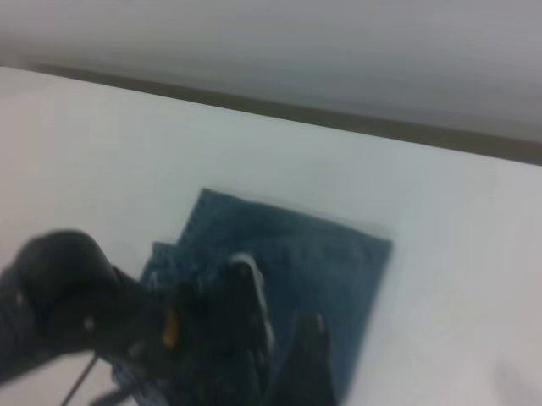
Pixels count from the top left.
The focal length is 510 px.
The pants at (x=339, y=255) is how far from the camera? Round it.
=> Approximately 21 inches
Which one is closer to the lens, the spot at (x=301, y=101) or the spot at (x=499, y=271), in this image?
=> The spot at (x=499, y=271)
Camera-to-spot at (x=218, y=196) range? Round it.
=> Approximately 25 inches
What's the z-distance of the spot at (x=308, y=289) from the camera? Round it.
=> Approximately 21 inches
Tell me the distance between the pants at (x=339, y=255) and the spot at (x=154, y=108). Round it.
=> Approximately 14 inches
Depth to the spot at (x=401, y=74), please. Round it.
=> Approximately 22 inches
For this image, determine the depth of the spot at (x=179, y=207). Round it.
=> Approximately 25 inches
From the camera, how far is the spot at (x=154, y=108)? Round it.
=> Approximately 28 inches
